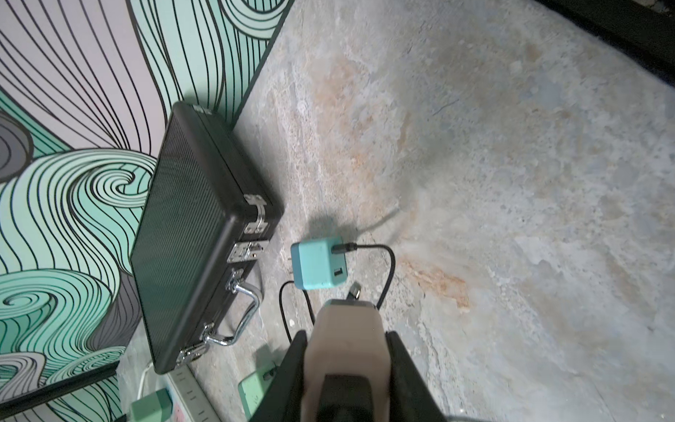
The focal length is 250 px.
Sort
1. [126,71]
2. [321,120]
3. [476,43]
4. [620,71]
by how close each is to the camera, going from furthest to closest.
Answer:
[126,71], [321,120], [476,43], [620,71]

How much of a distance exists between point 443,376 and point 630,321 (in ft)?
0.357

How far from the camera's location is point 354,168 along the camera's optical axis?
0.729 feet

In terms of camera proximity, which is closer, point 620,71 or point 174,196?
point 620,71

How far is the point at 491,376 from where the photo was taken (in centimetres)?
16.0

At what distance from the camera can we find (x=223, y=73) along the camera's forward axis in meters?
0.337

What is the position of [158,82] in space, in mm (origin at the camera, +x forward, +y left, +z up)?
(312, 225, 151)

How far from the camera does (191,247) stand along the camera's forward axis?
11.03 inches

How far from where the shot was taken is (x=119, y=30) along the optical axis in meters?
0.262

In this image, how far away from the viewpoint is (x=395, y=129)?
0.198 m

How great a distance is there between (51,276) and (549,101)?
28.26 inches

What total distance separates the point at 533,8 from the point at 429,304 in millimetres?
190

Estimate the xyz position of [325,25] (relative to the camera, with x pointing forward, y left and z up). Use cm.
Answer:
(24.2, 1.2, 17.3)

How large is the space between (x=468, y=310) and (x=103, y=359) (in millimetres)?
989

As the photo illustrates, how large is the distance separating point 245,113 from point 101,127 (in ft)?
0.591

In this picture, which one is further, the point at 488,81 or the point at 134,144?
the point at 134,144

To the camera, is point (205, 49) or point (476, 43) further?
point (205, 49)

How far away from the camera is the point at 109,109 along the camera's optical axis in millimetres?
308

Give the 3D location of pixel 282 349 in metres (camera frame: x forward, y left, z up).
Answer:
(0.284, 0.062, -0.146)

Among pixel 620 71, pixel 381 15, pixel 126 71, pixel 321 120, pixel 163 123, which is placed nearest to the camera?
pixel 620 71

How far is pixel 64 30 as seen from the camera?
243 mm

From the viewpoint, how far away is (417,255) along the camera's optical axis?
0.188 m

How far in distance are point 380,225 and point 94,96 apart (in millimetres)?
359
